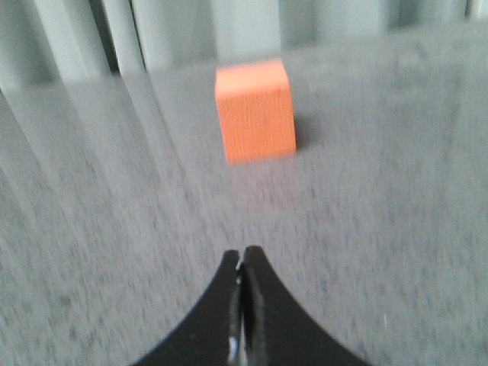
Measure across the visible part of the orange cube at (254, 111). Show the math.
Real size ≈ 6.0 cm
Edges: (218, 117), (292, 106)
Size in the image = √((292 - 218)² + (117 - 106)²) = 75 px
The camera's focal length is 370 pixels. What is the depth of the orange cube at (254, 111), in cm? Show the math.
Depth = focal length × real size / size in the image = 370 × 6.0 / 75 = 29.6 cm
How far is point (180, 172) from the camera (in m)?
0.324
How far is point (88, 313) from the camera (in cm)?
20.2
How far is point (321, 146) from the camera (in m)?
0.326
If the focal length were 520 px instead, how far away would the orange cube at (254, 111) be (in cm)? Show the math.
Depth = focal length × real size / size in the image = 520 × 6.0 / 75 = 41.6 cm
